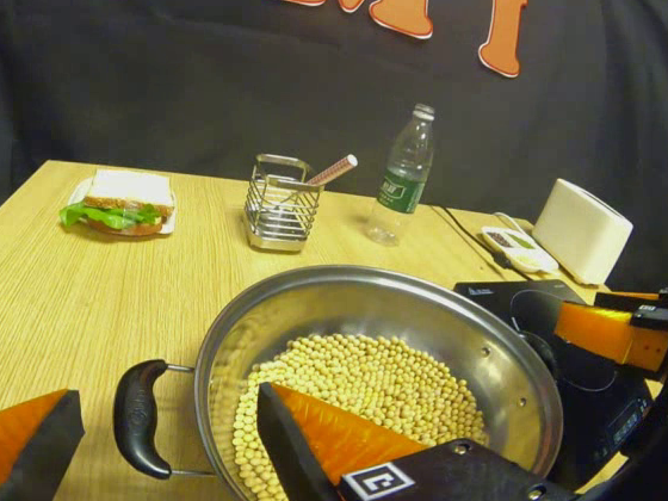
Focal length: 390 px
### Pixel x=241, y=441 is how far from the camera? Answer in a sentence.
I'd estimate 200 mm.

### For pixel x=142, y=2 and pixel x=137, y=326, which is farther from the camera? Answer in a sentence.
The farther one is pixel x=142, y=2.

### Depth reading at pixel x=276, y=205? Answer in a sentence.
It's 466 mm away.

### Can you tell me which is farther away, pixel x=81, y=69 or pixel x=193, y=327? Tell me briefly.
Probably pixel x=81, y=69.

